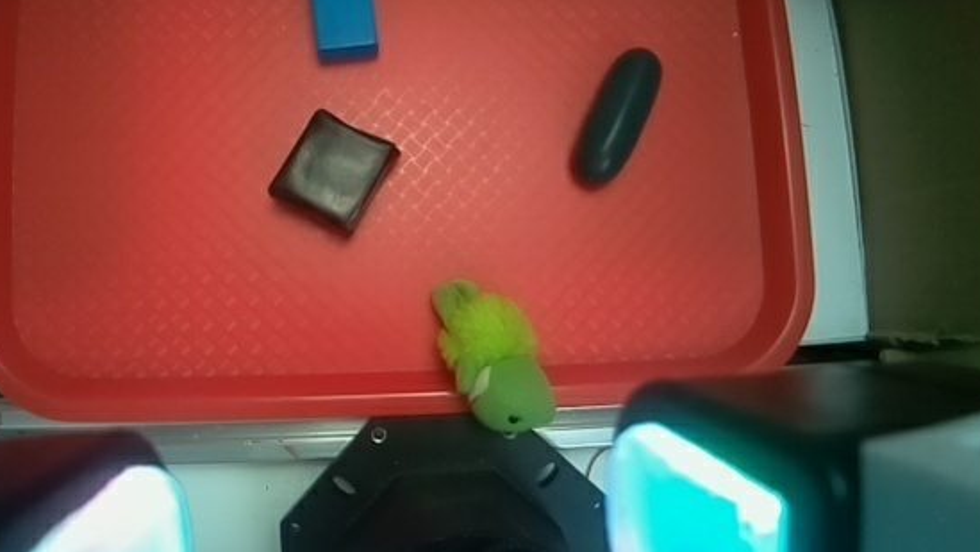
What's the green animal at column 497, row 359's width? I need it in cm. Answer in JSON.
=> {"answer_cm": 4.1}
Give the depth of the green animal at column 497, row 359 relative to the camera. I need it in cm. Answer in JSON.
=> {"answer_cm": 25.2}
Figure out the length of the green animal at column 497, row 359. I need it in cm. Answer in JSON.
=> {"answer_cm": 7.3}
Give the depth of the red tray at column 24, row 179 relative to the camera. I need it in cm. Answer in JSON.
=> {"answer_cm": 29.0}
